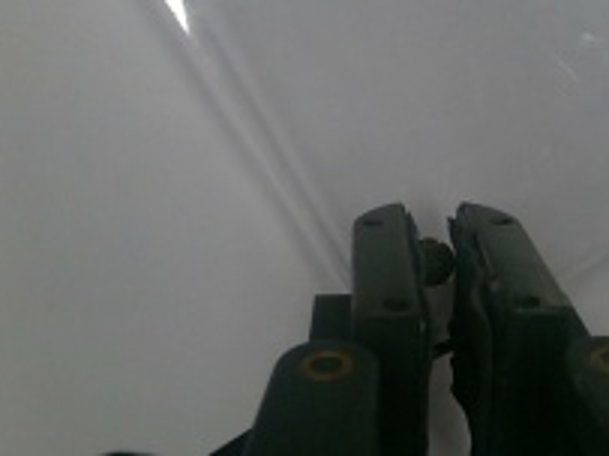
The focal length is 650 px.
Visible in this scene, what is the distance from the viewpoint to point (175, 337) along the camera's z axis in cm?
13.8

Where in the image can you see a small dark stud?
(436, 256)

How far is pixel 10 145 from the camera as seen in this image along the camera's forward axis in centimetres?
14.9

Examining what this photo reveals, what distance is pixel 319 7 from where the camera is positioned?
139 mm

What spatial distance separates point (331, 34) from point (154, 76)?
0.130 feet

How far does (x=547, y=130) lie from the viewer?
12.8cm

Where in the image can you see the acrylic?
(415, 37)

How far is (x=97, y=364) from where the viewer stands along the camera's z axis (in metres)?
0.141

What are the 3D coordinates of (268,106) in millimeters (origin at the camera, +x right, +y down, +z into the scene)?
(-7, -26, 140)

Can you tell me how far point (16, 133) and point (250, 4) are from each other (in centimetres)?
5.8

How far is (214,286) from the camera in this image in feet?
0.452

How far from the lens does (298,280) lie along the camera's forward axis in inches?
5.33

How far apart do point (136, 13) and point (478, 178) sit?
83 mm

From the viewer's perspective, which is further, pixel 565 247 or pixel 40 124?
pixel 40 124

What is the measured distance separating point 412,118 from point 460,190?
1.8 cm

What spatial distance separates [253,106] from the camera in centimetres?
14.0

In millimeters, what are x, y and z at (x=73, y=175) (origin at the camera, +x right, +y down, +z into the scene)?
(-49, -11, 145)
